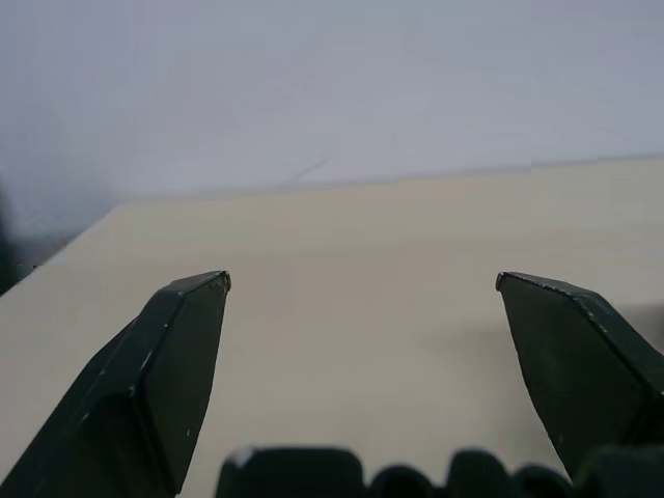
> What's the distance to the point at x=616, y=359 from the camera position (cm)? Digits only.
6.5
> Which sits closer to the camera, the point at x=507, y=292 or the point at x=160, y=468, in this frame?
point at x=160, y=468
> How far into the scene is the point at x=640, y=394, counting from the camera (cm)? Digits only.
6.0
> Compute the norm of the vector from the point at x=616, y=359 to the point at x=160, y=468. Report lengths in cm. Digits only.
7.6
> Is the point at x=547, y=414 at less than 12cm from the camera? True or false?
true
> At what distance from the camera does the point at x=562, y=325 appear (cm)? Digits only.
7.7
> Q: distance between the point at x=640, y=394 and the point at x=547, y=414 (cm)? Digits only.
2.4
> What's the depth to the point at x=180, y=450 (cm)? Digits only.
7.1
